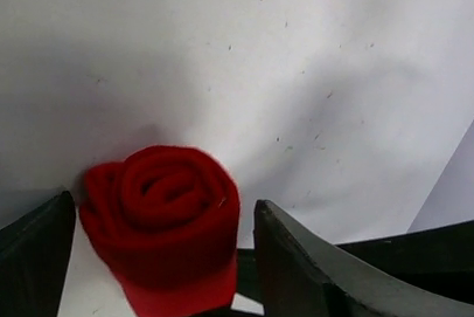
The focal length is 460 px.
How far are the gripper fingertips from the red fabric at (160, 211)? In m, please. roughly 0.011 metres
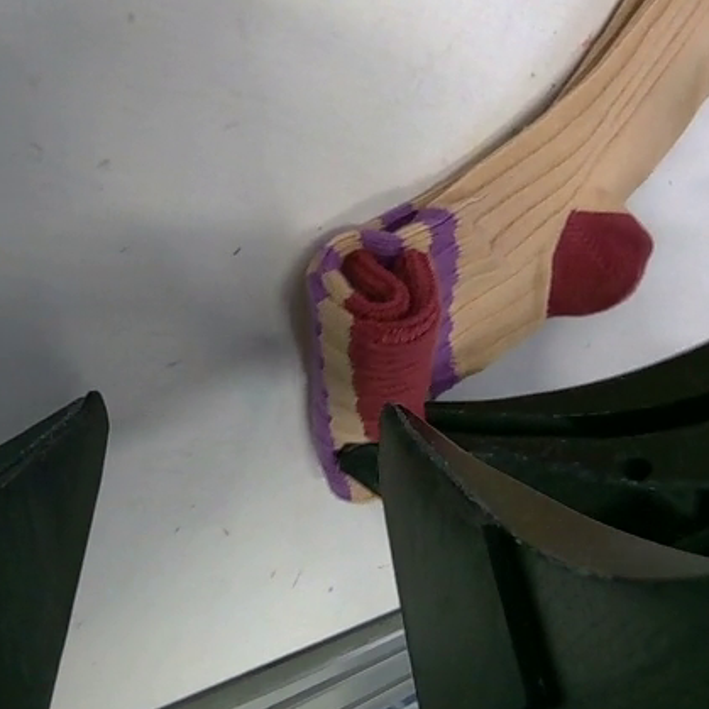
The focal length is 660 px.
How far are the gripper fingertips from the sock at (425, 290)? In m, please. roughly 0.061 metres
